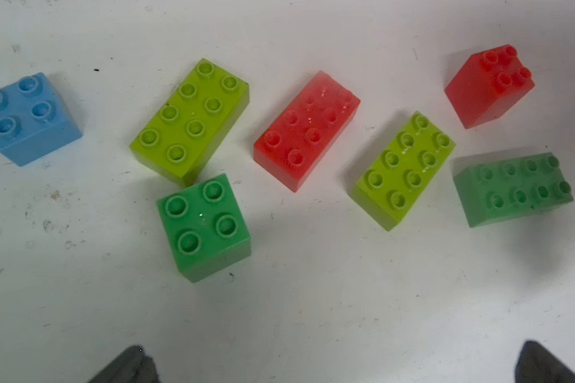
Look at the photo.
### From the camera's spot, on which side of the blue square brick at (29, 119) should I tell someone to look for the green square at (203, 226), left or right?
Right

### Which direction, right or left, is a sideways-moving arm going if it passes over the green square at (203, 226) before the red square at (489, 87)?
Right

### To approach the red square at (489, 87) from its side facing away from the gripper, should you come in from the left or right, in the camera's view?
Right

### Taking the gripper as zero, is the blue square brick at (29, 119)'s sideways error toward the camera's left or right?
Left

